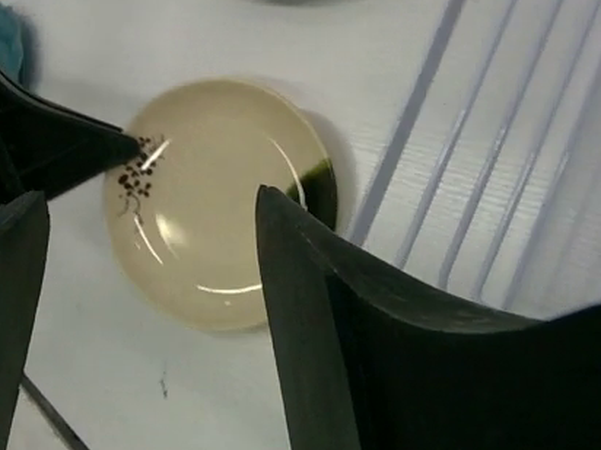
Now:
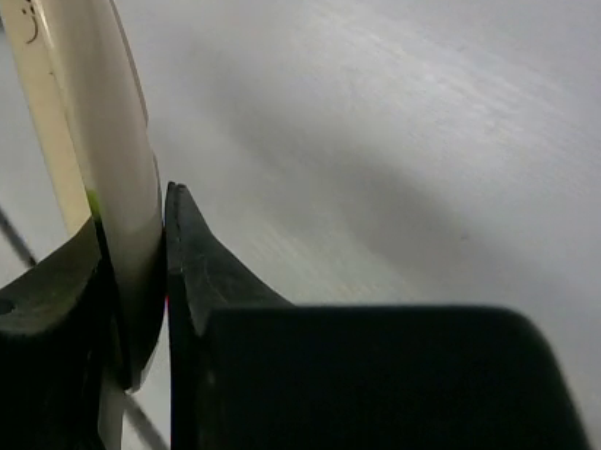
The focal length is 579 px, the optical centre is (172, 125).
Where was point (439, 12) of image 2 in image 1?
[247, 77]
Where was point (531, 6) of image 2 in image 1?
[297, 56]
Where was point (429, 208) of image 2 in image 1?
hidden
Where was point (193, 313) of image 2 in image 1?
on the gripper
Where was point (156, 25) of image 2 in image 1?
hidden
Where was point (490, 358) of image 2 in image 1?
on the gripper
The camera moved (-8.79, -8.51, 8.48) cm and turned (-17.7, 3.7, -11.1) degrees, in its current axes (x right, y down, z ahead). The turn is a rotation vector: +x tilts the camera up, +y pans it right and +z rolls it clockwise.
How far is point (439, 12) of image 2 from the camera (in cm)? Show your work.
In image 1: (247, 77)
Lens distortion: small
Corrected for the turn = (247, 77) rotated by (17.7, -3.7, 11.1) degrees = (240, -99)
Parallax in x = 240 − 439 = -199 px
Pixels from centre = 240 − 172 = 68 px
Depth = (focal length × move right − pixels from centre × move ahead) / parallax = (579 × (-8.79) − 68 × 8.48) / (-199) = (-5089.41 − 576.64) / (-199) = -5666.05 / (-199) = 28.5 cm
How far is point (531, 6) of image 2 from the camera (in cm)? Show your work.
In image 1: (297, 56)
Lens distortion: small
Corrected for the turn = (297, 56) rotated by (17.7, -3.7, 11.1) degrees = (297, -111)
Parallax in x = 297 − 531 = -234 px
Pixels from centre = 297 − 172 = 125 px
Depth = (focal length × move right − pixels from centre × move ahead) / parallax = (579 × (-8.79) − 125 × 8.48) / (-234) = (-5089.41 − 1060) / (-234) = -6149.41 / (-234) = 26.3 cm
